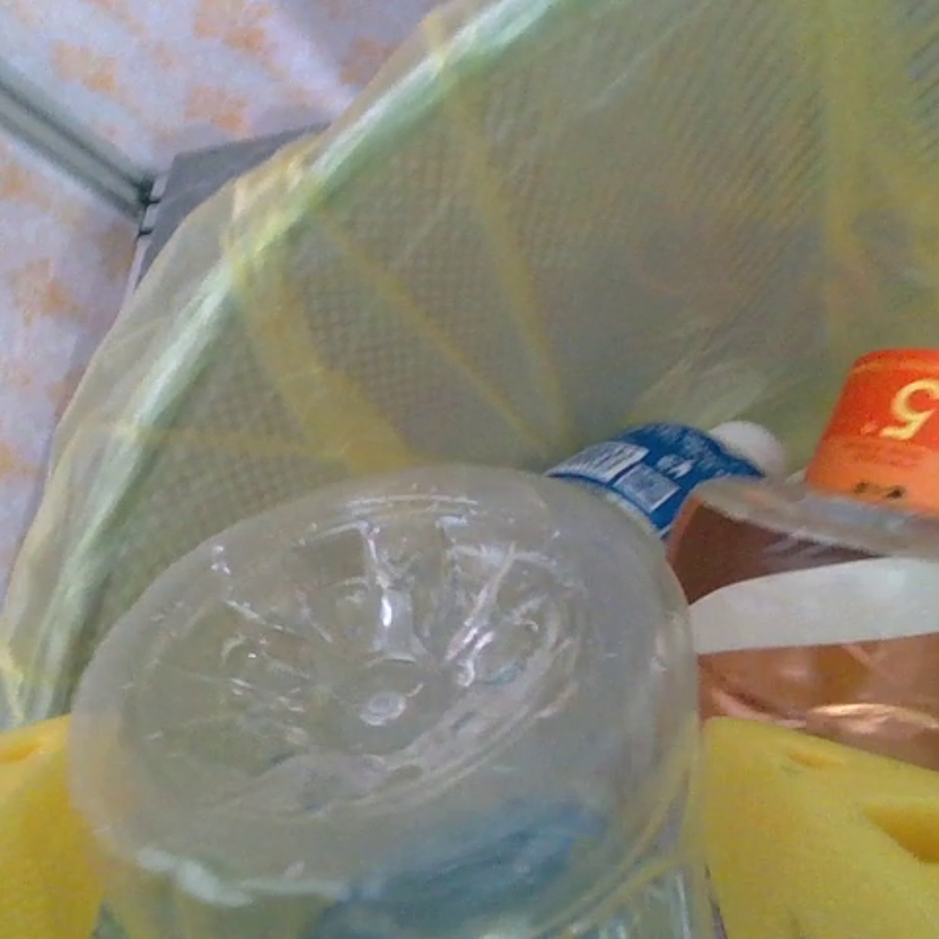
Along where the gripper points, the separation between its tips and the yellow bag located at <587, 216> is 87 mm.
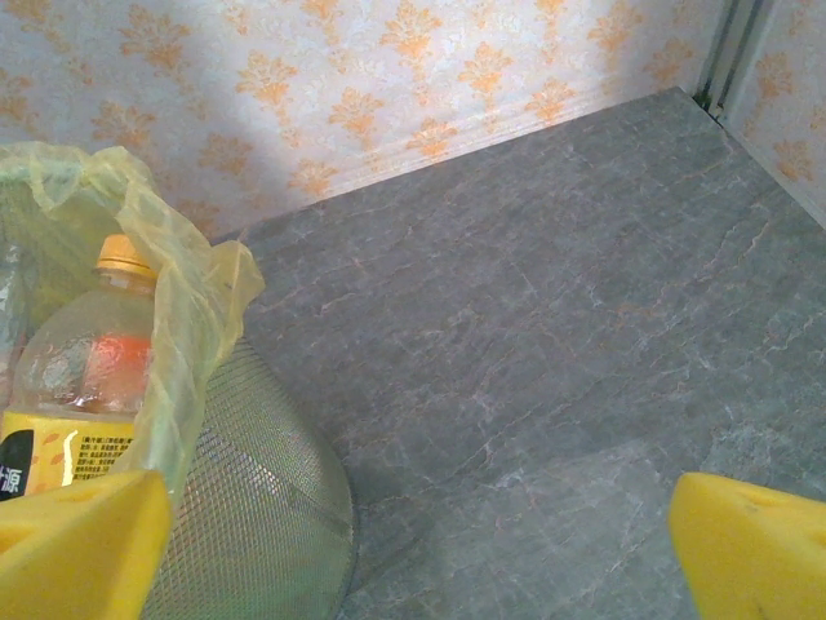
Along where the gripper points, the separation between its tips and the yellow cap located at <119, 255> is 144 mm.
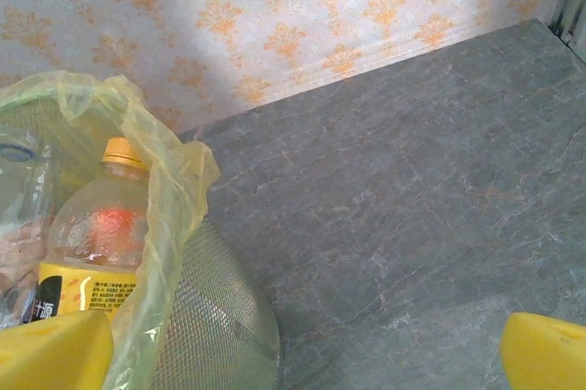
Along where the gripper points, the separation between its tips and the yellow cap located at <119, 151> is 162 mm.
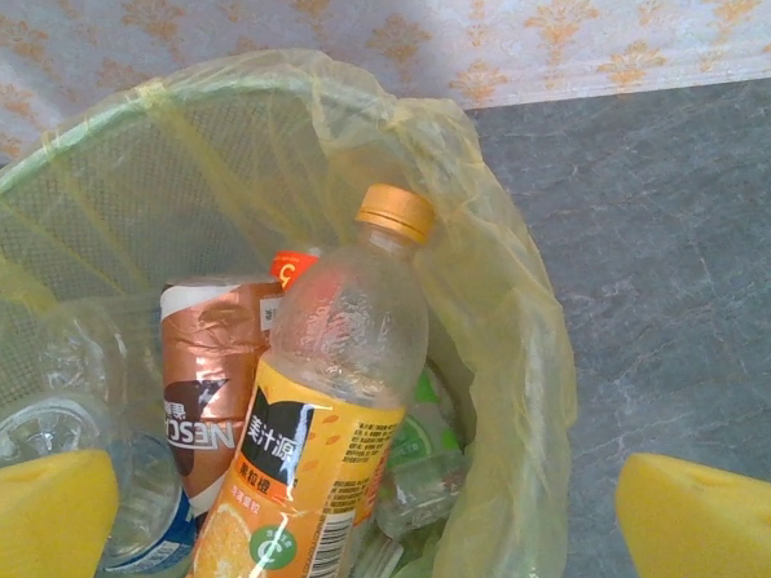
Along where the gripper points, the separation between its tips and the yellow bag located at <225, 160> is 189 mm.
